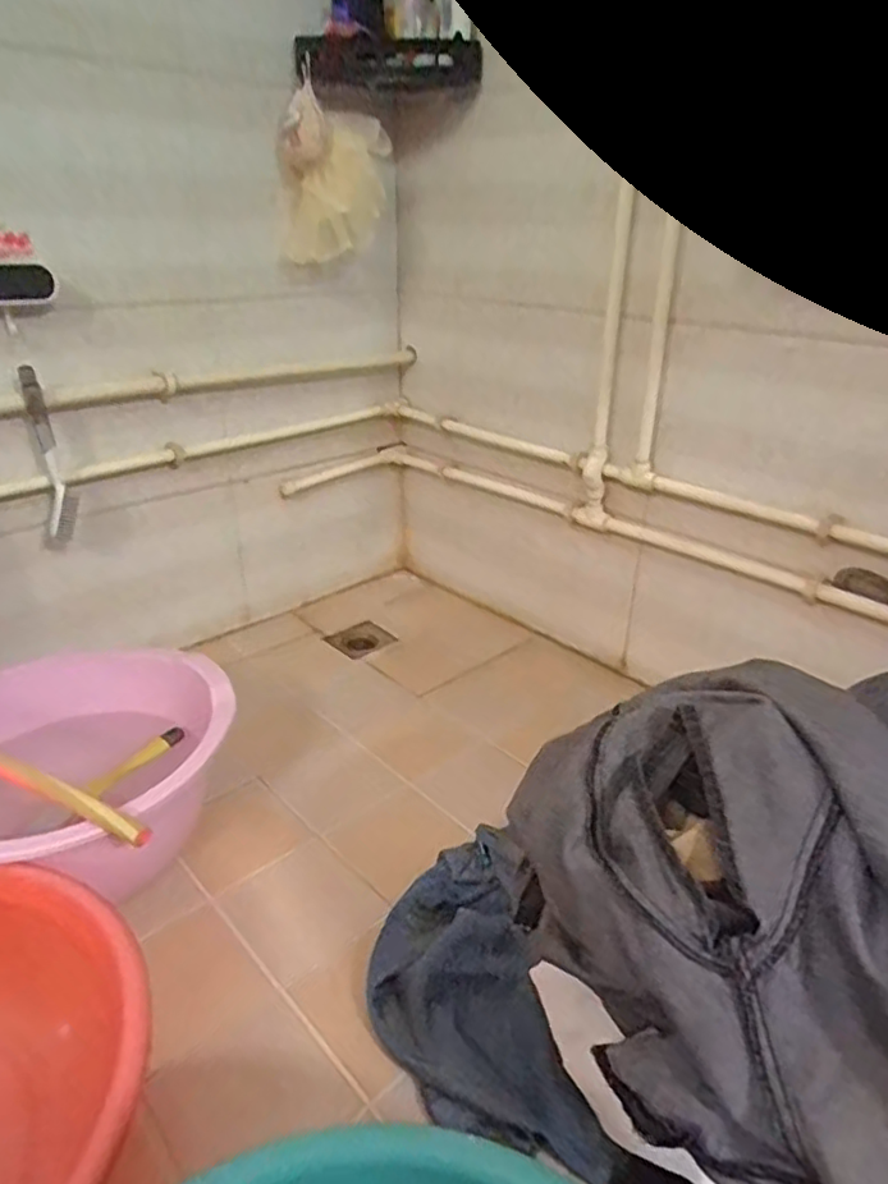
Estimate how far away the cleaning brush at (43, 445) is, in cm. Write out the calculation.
Edges: (33, 366), (63, 548)
Real size across the view ≈ 25.8 cm
Apparent size = √((63 - 33)² + (548 - 366)²) = 184 px
Focal length ≈ 730 px
Distance = focal length × real size / apparent size = 730 × 25.8 / 184 = 102.4 cm
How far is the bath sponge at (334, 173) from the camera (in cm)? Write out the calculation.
Edges: (309, 62), (283, 255)
Real size across the view ≈ 30.4 cm
Apparent size = √((309 - 283)² + (255 - 62)²) = 195 px
Distance = focal length × real size / apparent size = 730 × 30.4 / 195 = 113.8 cm
